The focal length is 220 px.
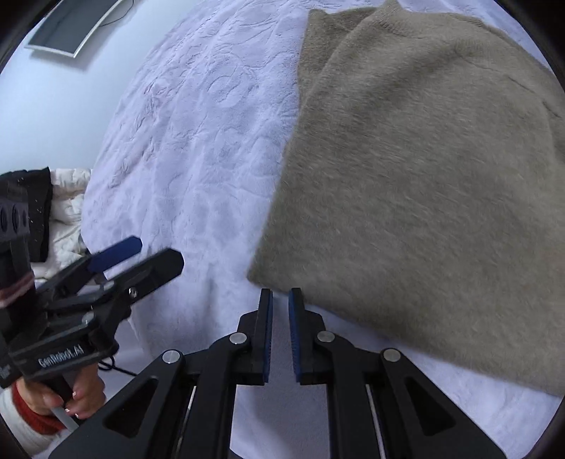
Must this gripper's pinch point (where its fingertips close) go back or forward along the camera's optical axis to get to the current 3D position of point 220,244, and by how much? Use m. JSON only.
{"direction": "forward", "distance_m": 0.029}

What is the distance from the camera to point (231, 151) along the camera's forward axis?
0.16 meters

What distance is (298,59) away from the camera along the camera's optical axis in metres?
0.13

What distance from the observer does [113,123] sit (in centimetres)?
34.4

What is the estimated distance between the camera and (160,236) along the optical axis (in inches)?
7.86

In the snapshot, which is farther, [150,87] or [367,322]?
[150,87]

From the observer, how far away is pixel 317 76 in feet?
0.37

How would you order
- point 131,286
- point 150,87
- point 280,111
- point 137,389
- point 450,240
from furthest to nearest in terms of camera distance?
point 150,87
point 280,111
point 131,286
point 450,240
point 137,389

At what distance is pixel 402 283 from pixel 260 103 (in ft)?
0.52

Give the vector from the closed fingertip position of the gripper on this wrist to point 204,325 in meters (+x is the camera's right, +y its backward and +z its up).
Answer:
(-0.063, -0.034, -0.034)

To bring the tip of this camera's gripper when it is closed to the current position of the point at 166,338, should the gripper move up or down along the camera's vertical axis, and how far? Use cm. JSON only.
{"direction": "down", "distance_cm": 6.6}

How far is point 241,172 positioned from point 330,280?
98 mm

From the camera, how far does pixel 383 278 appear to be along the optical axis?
0.10 metres

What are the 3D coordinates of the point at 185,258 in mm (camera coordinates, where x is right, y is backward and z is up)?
(-81, -178, -15)

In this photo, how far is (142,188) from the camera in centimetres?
23.0

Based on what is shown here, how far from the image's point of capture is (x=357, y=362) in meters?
0.06

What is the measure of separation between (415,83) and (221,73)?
0.583ft

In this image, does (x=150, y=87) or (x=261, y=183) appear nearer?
(x=261, y=183)

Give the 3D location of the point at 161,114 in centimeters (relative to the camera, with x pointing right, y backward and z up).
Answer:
(-15.5, -22.2, 16.7)

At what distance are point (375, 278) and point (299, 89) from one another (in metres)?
0.13

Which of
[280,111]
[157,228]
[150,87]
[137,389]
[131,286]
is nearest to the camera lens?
[137,389]

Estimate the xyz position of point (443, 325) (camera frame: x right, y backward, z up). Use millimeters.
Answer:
(88, -84, -45)

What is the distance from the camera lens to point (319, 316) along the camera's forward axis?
0.10 meters

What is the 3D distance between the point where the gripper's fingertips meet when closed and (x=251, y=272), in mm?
25

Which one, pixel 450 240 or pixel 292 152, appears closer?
pixel 450 240

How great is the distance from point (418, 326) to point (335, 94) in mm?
140

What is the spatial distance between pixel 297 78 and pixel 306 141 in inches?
2.58
